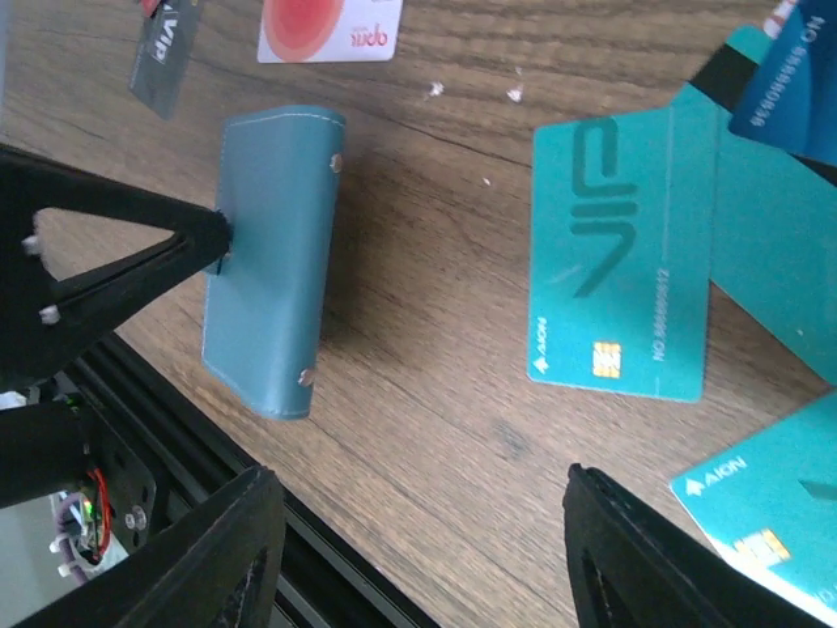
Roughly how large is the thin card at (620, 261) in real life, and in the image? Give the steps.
Physical size ~ 8.5 cm
Edge pixels: (615, 391), (627, 115)
Apparent size = sqrt((627 - 615)**2 + (391 - 115)**2) = 276 px
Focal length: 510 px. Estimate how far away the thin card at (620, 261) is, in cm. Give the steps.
Distance = focal length * physical size / apparent size = 510 * 8.5 / 276 = 15.7 cm
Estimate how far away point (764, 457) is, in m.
0.14
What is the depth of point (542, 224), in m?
0.17
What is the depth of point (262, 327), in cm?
17.9
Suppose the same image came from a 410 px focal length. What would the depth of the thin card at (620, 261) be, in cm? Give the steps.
Distance = focal length * physical size / apparent size = 410 * 8.5 / 276 = 12.6 cm
